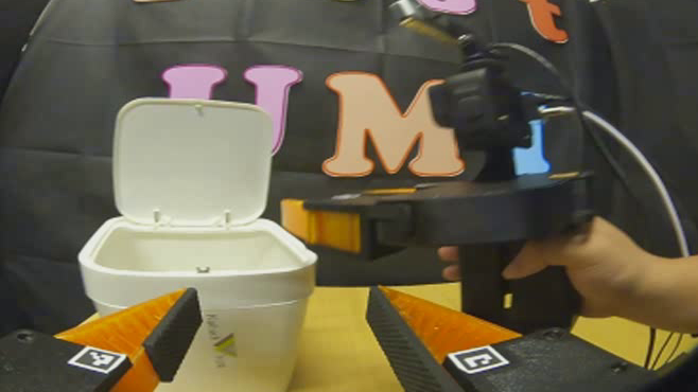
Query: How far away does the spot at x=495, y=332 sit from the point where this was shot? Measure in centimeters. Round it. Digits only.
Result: 10
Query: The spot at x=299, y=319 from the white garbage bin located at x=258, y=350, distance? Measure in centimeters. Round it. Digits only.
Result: 6
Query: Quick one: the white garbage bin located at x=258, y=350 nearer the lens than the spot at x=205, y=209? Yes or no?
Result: yes
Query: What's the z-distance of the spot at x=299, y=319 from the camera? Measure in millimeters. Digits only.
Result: 306
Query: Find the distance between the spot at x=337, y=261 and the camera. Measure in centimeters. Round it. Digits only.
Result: 80
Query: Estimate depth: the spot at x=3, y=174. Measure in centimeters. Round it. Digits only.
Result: 53
